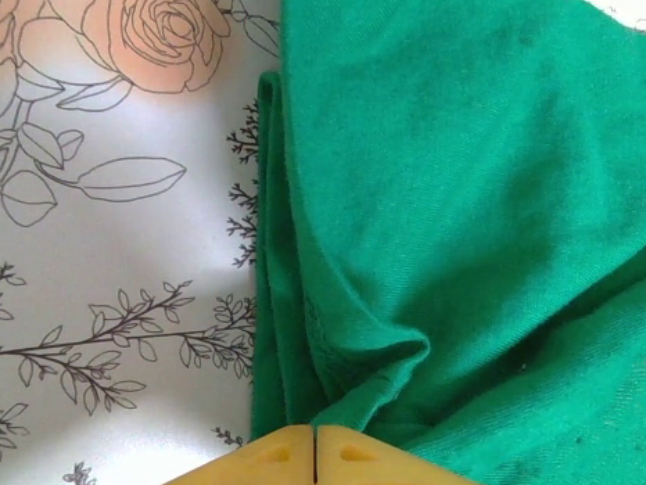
[request] The green t-shirt seen at (x=480, y=198) — depth?
[reply] around 14 centimeters
[request] Estimate how far the spot at (x=298, y=438) lies from the green t-shirt seen at (x=480, y=198) in the physical scene.
[reply] around 9 centimeters
[request] Which object, the spot at (x=624, y=203) or the spot at (x=49, y=63), has more distance to the camera?
[reply] the spot at (x=624, y=203)
[request] Distance of the spot at (x=612, y=100) from camera < 9 centimeters? Yes or no?
[reply] no
[request] What's the camera's distance to the spot at (x=298, y=438)?
[reply] around 8 centimeters
[request] Checking: how far is the spot at (x=588, y=104) from my camera right now?
[reply] around 16 centimeters
[request] what is distance between the spot at (x=411, y=433) and the spot at (x=100, y=230)
[reply] around 9 centimeters
